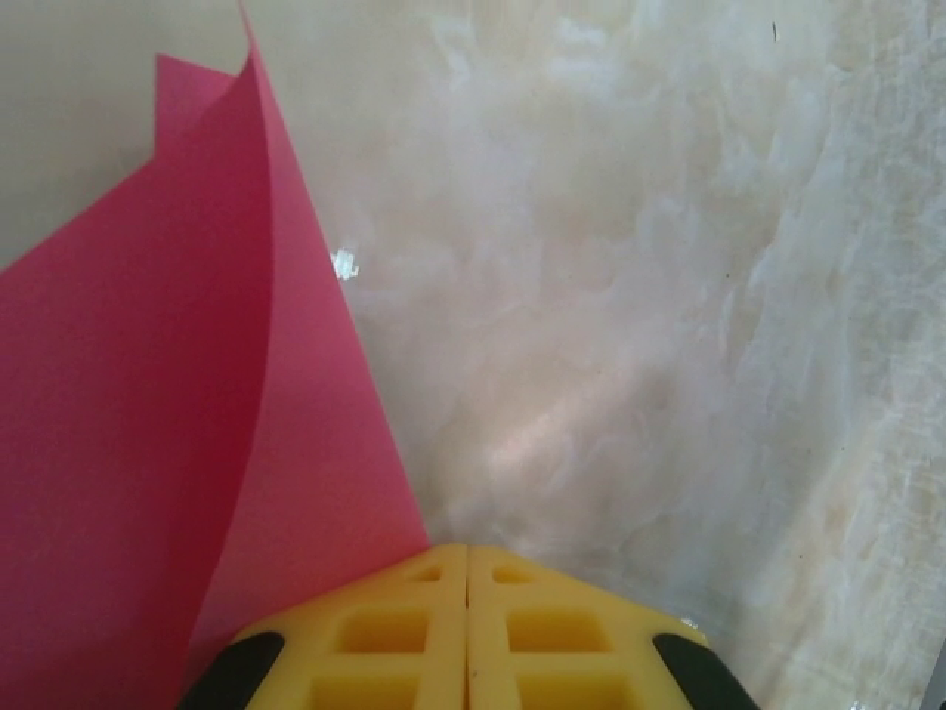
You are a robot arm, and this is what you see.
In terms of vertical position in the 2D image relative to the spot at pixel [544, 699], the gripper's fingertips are further up.
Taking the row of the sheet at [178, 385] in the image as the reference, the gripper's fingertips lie below it.
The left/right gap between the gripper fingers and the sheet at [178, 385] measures 3.3 cm to the left.
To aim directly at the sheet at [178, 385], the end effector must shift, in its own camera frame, up.
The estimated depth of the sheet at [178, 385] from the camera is 6.6 cm.
